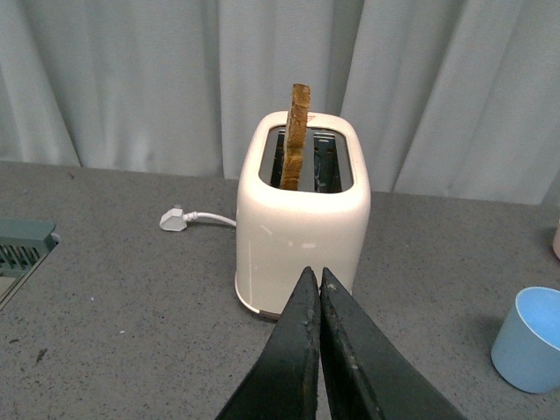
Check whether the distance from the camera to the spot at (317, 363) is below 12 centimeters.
Yep
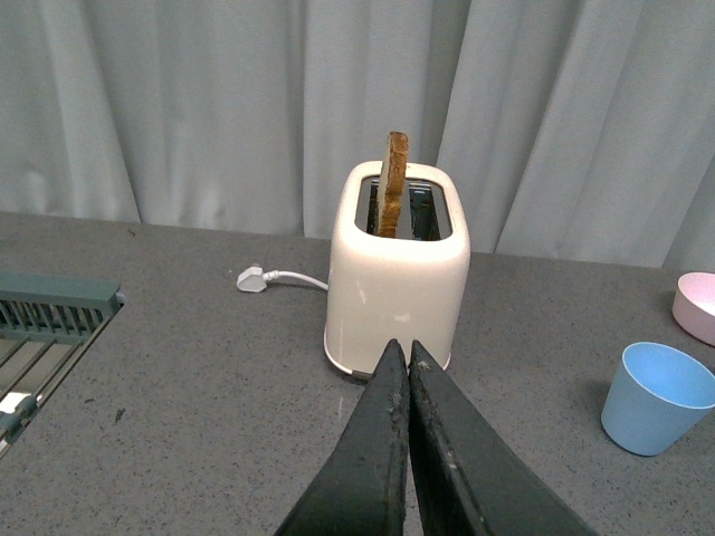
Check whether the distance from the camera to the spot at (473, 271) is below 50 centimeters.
Nope
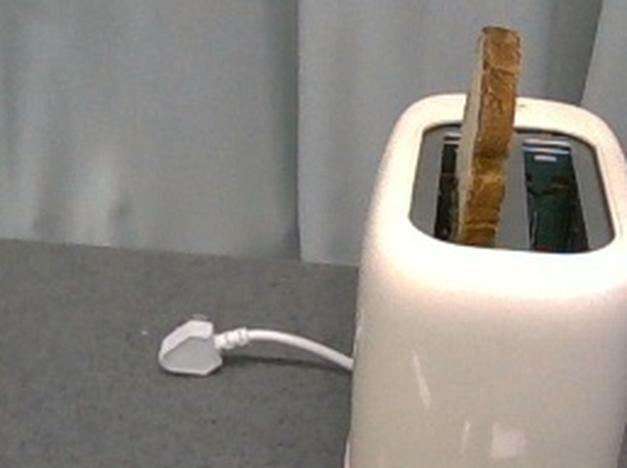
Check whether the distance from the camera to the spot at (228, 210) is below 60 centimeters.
Nope
